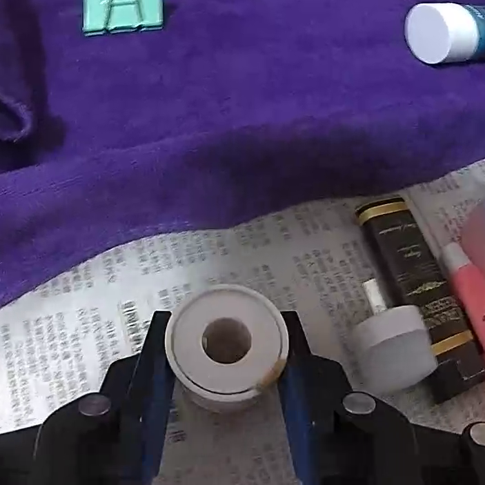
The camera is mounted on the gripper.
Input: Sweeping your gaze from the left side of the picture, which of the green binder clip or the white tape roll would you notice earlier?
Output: The green binder clip
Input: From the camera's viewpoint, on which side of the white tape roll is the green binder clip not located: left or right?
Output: Right
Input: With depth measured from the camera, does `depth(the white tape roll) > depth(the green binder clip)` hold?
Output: No
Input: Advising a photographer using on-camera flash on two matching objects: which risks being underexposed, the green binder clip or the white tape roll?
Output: The green binder clip
